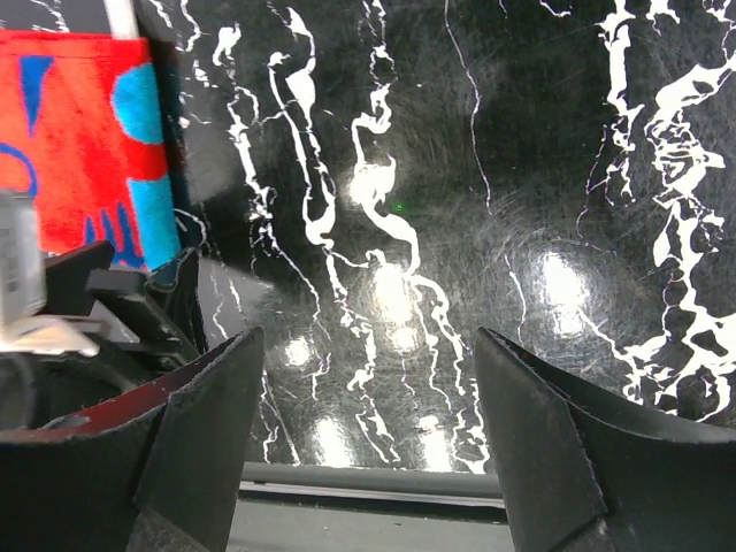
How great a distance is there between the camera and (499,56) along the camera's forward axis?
199 millimetres

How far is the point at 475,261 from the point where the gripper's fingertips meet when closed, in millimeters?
110

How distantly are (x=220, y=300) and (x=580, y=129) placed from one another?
0.782ft

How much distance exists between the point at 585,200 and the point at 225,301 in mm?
228

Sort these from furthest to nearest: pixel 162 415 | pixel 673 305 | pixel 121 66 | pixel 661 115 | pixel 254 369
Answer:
1. pixel 121 66
2. pixel 673 305
3. pixel 661 115
4. pixel 254 369
5. pixel 162 415

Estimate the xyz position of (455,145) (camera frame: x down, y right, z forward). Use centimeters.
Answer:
(-6.6, 4.1, 21.9)

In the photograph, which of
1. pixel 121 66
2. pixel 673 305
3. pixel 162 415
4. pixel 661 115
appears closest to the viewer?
pixel 162 415

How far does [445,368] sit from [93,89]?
0.256m

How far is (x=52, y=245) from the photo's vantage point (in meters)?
0.310

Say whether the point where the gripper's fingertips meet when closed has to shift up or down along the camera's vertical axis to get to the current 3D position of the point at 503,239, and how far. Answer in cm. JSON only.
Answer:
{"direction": "up", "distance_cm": 4.0}

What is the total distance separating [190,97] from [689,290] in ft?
0.917

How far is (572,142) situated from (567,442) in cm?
16.3

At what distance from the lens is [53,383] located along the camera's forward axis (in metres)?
0.177

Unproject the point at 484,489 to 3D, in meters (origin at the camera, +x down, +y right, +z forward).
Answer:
(0.139, 0.075, 0.299)

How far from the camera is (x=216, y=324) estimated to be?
31.7cm

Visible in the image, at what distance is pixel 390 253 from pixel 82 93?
7.74 inches

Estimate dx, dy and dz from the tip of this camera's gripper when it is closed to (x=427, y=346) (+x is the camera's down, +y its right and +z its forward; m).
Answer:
(0.020, 0.034, 0.120)

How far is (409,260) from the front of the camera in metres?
0.251

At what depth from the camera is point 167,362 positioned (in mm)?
216

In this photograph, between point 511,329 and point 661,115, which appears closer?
point 661,115

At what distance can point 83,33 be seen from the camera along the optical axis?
10.06 inches

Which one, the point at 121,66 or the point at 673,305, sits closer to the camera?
the point at 673,305

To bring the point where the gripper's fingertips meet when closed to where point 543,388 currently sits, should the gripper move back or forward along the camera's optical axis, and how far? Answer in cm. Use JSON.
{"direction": "back", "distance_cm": 5.5}

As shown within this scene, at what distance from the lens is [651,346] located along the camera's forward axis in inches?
8.93

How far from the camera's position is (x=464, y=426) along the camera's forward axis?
0.284m

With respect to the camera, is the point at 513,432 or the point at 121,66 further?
the point at 121,66

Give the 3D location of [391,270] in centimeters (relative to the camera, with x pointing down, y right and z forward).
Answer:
(-0.6, 1.1, 25.7)
